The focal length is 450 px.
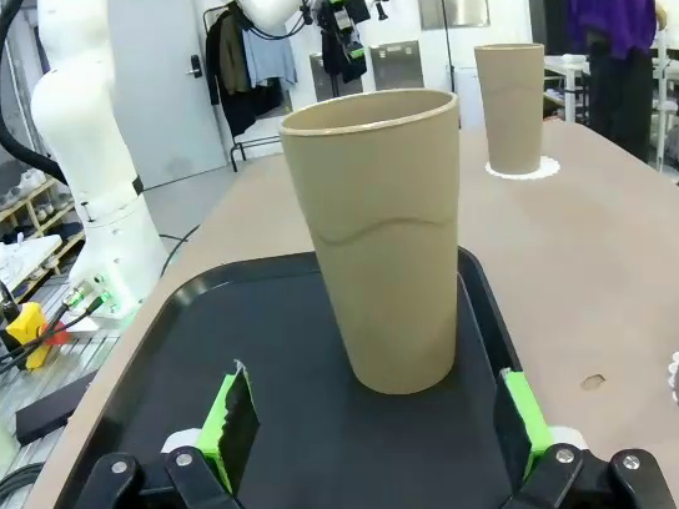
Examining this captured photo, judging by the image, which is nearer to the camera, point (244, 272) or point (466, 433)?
point (466, 433)

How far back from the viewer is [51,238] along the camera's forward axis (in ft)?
2.997

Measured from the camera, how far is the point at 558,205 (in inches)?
16.93

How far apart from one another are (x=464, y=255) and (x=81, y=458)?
0.311m

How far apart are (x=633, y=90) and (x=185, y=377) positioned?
2008mm

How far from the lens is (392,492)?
0.194 meters

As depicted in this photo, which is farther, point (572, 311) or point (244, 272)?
point (244, 272)

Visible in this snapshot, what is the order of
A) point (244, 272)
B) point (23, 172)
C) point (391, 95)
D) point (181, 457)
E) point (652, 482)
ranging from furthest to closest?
point (23, 172) > point (244, 272) > point (391, 95) > point (181, 457) > point (652, 482)

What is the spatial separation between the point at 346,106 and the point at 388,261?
94 millimetres

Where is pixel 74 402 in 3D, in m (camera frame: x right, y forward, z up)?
(-0.337, 0.483, -0.184)

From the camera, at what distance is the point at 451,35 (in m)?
3.388

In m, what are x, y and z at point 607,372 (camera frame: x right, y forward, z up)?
(0.158, 0.231, -0.071)

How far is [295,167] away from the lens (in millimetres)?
198

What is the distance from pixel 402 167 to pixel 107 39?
2.008ft

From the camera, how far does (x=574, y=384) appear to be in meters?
0.231

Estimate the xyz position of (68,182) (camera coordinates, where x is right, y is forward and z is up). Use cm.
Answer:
(-40.2, 58.2, 10.5)

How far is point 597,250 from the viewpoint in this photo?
0.347 m

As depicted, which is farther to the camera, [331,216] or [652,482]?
[331,216]

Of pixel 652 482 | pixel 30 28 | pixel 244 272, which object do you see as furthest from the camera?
pixel 30 28

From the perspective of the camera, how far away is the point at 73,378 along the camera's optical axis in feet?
1.817

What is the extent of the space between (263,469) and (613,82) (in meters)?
2.056

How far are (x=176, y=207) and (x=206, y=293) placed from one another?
316.2 centimetres

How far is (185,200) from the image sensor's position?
11.230 ft
